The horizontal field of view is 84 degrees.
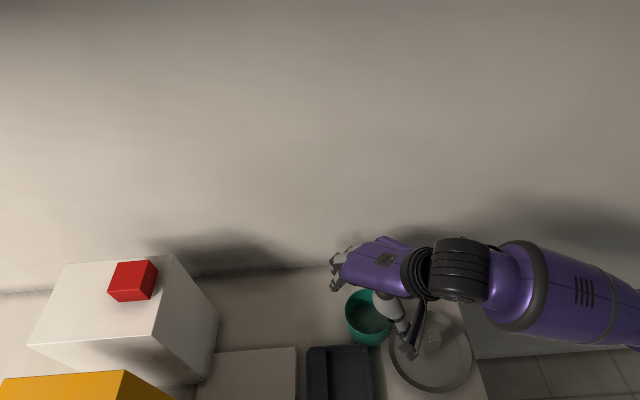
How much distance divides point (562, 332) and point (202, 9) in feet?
2.199

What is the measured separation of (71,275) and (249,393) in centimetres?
43.5

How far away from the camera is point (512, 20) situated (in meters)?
0.506

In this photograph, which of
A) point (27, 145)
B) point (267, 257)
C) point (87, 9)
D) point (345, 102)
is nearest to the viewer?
point (87, 9)

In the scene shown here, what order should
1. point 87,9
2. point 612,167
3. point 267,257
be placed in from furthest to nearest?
point 267,257 → point 612,167 → point 87,9

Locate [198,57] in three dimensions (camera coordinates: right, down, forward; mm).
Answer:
(-180, -211, 527)

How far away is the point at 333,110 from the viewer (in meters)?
0.606

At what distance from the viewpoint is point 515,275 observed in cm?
51.0

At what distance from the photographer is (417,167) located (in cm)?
71.6

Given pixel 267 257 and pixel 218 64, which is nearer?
pixel 218 64

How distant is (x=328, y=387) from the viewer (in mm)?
774

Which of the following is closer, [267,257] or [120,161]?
[120,161]

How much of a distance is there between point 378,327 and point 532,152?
0.510 m

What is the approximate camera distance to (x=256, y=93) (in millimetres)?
575

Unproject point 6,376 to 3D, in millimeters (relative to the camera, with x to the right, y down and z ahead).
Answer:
(-762, 429, 863)

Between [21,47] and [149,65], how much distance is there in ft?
0.563

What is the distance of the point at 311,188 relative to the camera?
29.48 inches

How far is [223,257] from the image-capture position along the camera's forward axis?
932 mm

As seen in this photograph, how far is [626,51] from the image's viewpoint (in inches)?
21.58

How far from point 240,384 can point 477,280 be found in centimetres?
56.9

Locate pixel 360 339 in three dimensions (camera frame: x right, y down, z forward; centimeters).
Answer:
(9.1, 31.5, 80.1)

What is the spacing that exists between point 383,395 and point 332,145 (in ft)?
1.764
